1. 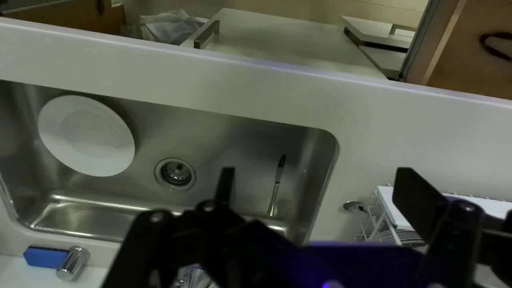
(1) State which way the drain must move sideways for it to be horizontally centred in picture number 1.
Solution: Right.
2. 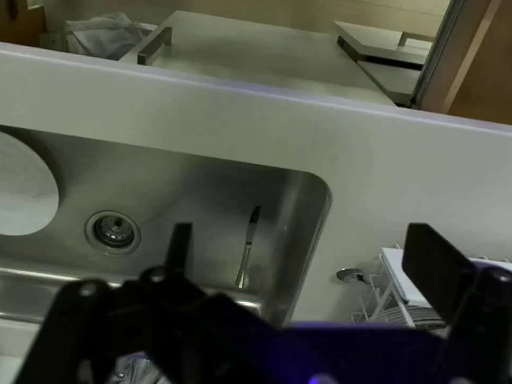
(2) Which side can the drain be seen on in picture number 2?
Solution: Left.
